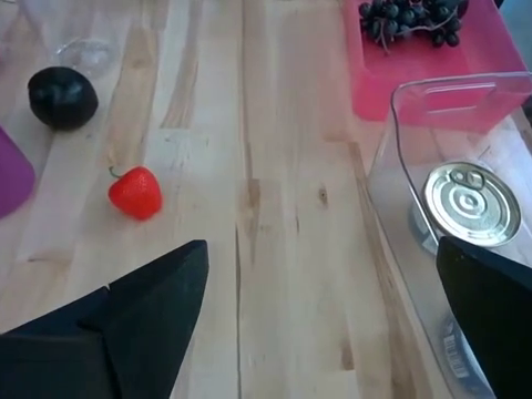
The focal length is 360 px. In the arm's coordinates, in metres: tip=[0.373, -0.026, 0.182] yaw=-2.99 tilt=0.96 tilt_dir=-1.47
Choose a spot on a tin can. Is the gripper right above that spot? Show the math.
Tin can: pixel (470, 204)
Going straight down, the gripper lands at: (292, 365)
Offset right in the image ≈ 0.150 m
Offset up in the image ≈ 0.124 m
Image right, in the arm's axes = (cos(yaw), sin(yaw)) = (cos(-2.99), sin(-2.99)) = (-0.989, -0.151)
Image up, in the arm's axes = (-sin(yaw), cos(yaw)) = (0.151, -0.989)
Move = offset right × image right + offset up × image up = 0.150 × (-0.989, -0.151) + 0.124 × (0.151, -0.989) = (-0.130, -0.145) m
Target = tip + move = (0.373, -0.026) + (-0.130, -0.145) = (0.243, -0.171) m
Length of the move = √((-0.130)² + (-0.145)²) = 0.195 m
Lined up (within 0.02 m)? 0.195 ≥ 0.02, so no
